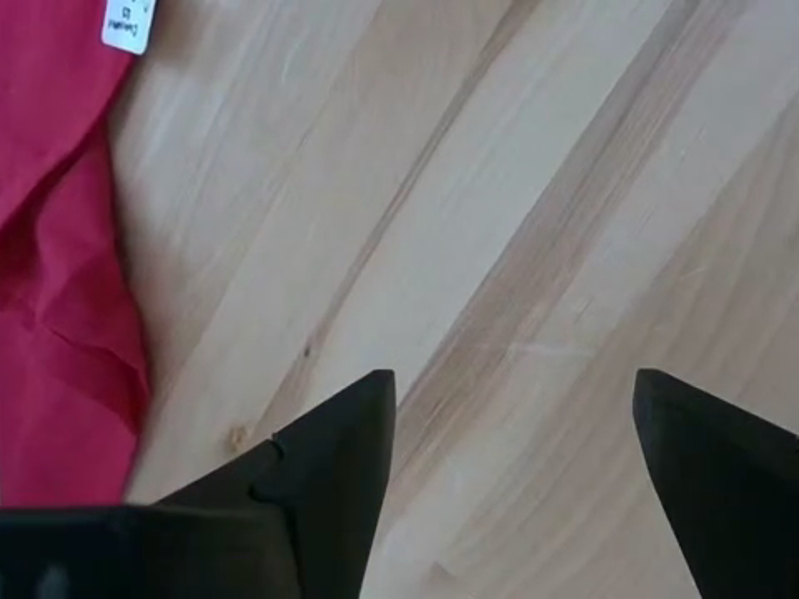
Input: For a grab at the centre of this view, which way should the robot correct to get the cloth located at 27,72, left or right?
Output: left
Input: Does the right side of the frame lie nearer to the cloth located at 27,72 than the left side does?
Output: no
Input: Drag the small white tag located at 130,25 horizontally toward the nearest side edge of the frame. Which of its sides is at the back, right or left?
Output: right
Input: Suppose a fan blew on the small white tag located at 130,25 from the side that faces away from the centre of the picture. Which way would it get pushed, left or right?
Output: right
